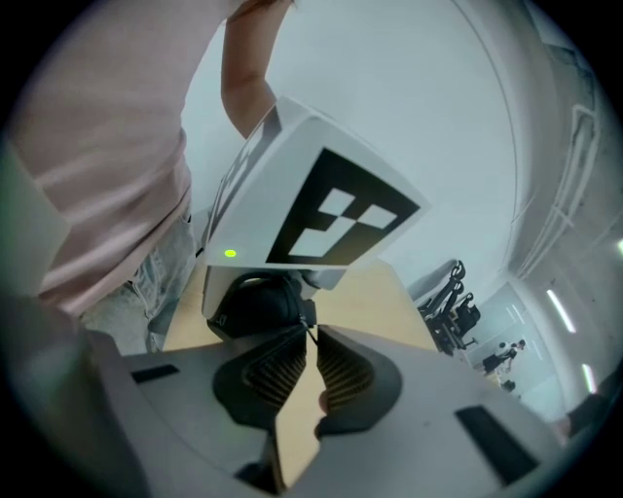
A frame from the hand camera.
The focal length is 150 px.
Estimate how far from the lens pixel (260, 249) is. Report lengths in cm.
=> roughly 7.0 cm
What's the z-distance of pixel (421, 336) from the camera (cm)?
=> roughly 52.2 cm
How far from the camera would you say pixel (284, 293) is (cm)?
=> roughly 12.4 cm
Depth reading at pixel (283, 249) (cm)?
=> roughly 7.4 cm
